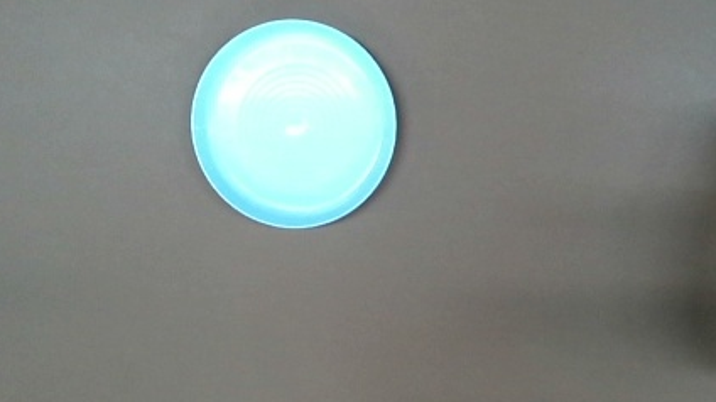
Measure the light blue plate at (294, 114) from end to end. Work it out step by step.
Physical size ≈ 18.4 cm
Opposite edges: (293, 21), (293, 227)
Size in pixels = 227 − 21 = 206 px
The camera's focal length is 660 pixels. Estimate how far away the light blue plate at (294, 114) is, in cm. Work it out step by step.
Depth = focal length × physical size / size in pixels = 660 × 18.4 / 206 = 59.0 cm
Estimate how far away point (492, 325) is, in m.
0.621
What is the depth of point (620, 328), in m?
0.616
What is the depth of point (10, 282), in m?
0.635
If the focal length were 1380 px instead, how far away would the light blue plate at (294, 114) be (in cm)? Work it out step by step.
Depth = focal length × physical size / size in pixels = 1380 × 18.4 / 206 = 123.3 cm
